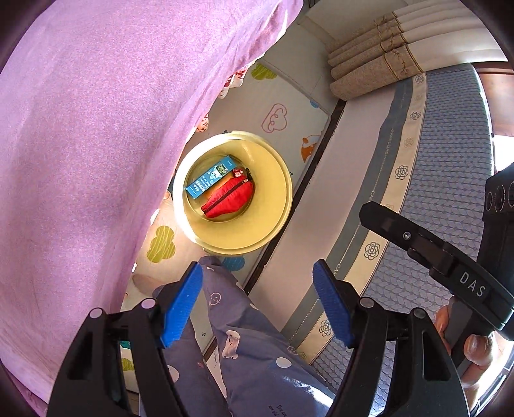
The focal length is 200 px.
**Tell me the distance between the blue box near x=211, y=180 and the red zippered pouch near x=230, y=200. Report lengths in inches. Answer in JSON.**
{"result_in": 3.6}

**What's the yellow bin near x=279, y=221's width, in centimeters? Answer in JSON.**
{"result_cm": 27.2}

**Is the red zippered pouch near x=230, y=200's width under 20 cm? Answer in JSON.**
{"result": true}

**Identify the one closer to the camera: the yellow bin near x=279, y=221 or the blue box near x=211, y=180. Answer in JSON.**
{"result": "yellow bin"}

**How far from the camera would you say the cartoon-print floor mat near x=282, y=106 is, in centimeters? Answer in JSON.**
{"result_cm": 70.1}

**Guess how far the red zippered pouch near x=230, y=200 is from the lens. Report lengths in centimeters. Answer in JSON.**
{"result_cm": 63.9}

